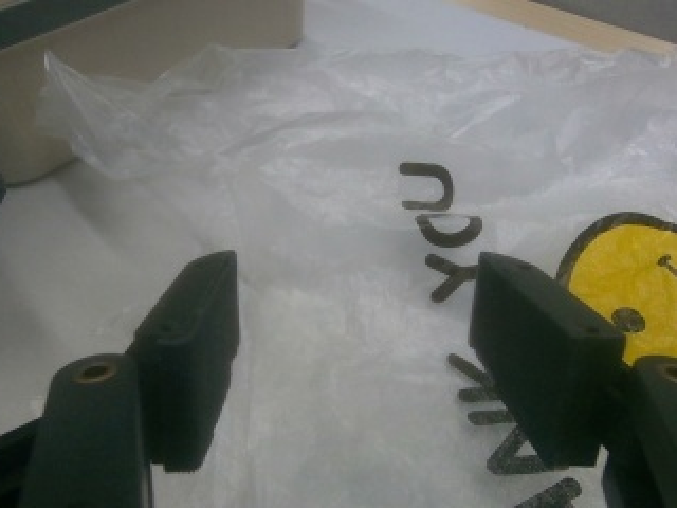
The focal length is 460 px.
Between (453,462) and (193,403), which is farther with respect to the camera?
(453,462)

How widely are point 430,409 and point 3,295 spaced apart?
0.644 ft

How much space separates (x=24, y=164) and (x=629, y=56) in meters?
0.353

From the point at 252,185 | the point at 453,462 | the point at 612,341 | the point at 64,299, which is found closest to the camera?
the point at 612,341

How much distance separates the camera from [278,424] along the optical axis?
0.557 feet

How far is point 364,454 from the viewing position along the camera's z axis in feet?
0.528

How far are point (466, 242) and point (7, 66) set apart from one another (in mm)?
228

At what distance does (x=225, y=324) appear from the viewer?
0.089 meters

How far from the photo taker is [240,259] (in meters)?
0.219

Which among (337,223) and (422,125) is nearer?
(337,223)

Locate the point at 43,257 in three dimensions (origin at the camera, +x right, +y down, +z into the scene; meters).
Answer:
(-0.146, 0.002, 0.218)

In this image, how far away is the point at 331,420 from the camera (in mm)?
170

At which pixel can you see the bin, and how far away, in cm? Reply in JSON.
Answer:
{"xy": [132, 53], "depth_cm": 24.7}

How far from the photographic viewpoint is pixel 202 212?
9.35 inches

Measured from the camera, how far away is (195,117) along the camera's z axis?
28.0 cm

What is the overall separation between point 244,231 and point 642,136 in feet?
0.737

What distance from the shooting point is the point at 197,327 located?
7.2 cm

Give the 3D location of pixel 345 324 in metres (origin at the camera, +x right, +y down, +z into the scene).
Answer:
(0.003, 0.030, 0.195)

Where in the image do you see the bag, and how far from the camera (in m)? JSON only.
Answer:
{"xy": [333, 212], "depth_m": 0.233}
